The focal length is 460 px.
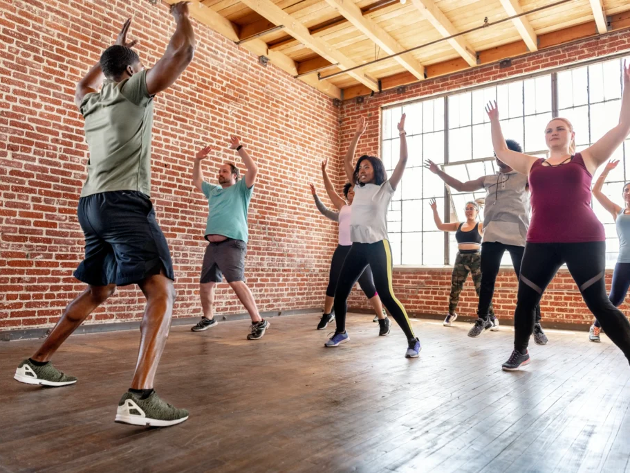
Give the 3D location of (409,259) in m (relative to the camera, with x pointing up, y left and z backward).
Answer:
(-0.37, -1.55, -7.55)

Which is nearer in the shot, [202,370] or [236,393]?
[236,393]

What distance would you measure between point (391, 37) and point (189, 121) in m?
3.22

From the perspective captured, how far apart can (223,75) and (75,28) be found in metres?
1.93

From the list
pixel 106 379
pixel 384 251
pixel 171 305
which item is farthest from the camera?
pixel 384 251

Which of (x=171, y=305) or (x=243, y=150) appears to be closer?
(x=171, y=305)

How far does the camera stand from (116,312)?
15.6 ft

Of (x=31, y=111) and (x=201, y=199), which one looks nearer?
(x=31, y=111)

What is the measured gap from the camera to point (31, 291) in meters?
4.16

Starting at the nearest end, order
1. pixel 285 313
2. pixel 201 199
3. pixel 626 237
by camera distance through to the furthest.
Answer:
pixel 626 237 → pixel 201 199 → pixel 285 313

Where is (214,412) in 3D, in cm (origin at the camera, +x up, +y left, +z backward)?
(-71, 40, -186)

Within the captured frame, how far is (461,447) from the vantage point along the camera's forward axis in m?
1.51

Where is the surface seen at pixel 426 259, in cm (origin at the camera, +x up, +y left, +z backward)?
(-37, -179, -740)

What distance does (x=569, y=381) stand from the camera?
2577 mm

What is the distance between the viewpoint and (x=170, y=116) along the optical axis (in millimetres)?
5464

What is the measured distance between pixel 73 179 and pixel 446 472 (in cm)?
439

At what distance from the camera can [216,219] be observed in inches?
173

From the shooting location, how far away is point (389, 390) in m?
2.28

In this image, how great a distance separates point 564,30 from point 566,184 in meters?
5.04

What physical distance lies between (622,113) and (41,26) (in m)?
4.83

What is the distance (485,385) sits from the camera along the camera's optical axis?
8.00 ft

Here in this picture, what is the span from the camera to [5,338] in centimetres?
390

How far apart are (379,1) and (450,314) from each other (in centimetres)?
414
